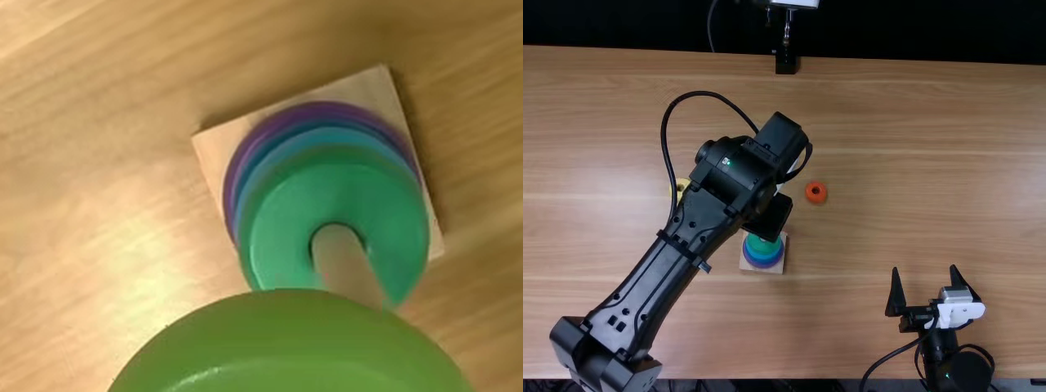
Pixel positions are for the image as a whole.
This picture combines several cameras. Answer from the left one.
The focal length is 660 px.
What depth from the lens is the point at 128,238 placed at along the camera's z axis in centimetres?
29.7

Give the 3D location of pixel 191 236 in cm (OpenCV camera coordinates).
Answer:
(-3.1, 1.9, 29.6)

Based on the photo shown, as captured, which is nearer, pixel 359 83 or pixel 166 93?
pixel 359 83

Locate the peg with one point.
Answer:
(344, 263)

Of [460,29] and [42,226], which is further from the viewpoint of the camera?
[42,226]

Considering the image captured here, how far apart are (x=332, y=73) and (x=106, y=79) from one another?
9.6 centimetres

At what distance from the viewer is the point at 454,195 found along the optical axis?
0.951 feet

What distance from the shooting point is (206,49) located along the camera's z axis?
0.279 metres

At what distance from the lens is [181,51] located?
11.01 inches

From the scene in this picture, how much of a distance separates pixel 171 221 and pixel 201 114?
0.050 metres

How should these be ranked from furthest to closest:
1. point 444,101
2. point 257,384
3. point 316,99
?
point 444,101 > point 316,99 > point 257,384

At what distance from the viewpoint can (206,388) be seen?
6.9cm

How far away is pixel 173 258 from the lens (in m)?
0.298

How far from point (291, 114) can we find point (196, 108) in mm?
56

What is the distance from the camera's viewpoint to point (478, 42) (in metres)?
0.277

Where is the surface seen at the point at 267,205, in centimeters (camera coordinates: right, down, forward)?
(0.2, 0.3, 19.8)

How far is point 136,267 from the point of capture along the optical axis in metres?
0.300

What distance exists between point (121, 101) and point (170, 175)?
0.037 metres
